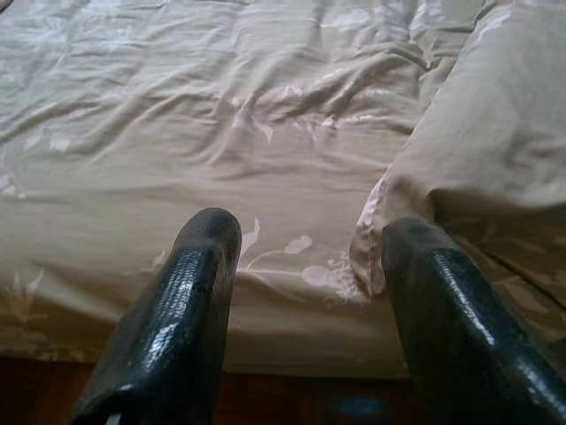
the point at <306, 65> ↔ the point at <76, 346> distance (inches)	20.1
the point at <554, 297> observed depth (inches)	12.3
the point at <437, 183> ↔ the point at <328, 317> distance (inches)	6.7
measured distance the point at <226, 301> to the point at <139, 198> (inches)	15.1
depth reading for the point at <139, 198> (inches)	16.8
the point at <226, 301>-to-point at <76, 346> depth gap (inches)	15.7
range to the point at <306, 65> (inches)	20.5
